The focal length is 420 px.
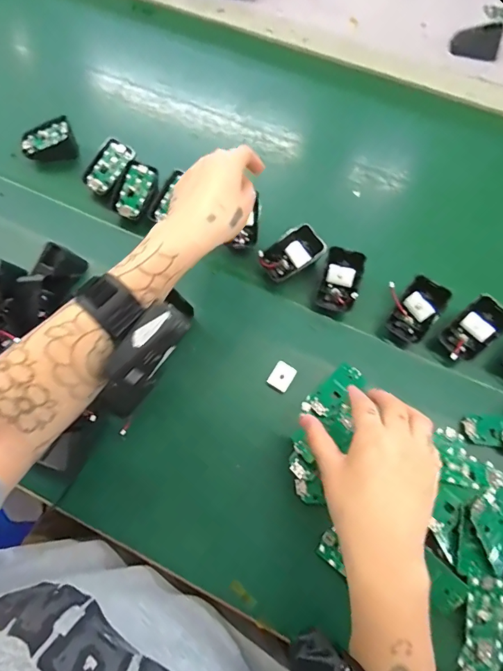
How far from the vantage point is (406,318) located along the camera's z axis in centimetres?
47.4

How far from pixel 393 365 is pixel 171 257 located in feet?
0.910

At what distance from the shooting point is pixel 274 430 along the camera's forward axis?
520 mm

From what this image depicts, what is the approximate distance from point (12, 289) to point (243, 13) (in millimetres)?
574

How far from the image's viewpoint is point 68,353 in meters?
0.300

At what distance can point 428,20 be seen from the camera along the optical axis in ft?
2.230

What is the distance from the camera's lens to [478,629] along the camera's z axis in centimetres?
37.2

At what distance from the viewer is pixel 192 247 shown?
34.4cm

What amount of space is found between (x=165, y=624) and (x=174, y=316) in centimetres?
23.9

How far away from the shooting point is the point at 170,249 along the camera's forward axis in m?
0.334

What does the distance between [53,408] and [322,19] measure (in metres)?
0.718

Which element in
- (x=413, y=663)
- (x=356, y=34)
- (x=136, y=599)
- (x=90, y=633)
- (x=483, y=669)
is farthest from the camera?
(x=356, y=34)

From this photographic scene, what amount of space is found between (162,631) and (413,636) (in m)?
0.175

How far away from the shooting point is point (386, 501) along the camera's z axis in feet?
0.995

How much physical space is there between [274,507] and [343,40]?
0.693 meters

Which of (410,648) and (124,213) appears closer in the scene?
(410,648)

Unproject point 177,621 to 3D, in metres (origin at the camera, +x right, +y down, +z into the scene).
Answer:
(-0.061, 0.233, 0.343)

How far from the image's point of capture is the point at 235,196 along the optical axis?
1.205 ft

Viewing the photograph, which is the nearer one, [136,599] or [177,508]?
[136,599]

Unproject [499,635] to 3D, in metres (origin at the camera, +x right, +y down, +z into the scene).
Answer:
(0.211, 0.256, 0.376)

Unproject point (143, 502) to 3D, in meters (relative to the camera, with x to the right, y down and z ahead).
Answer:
(-0.132, 0.201, 0.502)

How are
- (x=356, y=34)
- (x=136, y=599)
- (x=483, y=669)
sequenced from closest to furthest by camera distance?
(x=136, y=599) < (x=483, y=669) < (x=356, y=34)

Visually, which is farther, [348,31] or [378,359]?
[348,31]
